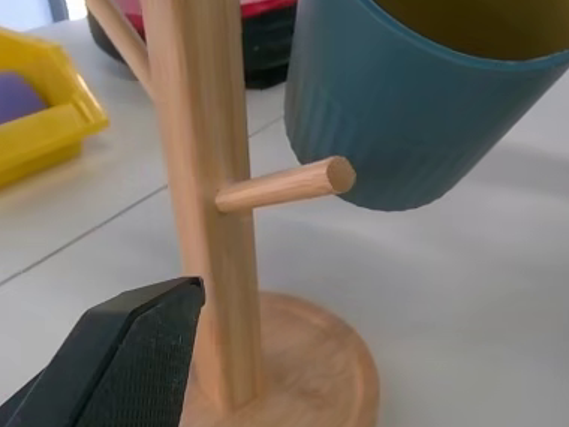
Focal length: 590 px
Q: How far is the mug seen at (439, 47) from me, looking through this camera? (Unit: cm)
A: approx. 13.5 centimeters
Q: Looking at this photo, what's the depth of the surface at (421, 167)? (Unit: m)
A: approx. 0.180 meters
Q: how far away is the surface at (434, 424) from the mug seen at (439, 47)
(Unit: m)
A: approx. 0.177 meters
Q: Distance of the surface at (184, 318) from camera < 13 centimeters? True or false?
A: true
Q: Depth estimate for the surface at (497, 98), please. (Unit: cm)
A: approx. 14.7 centimeters
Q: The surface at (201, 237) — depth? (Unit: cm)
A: approx. 20.1 centimeters
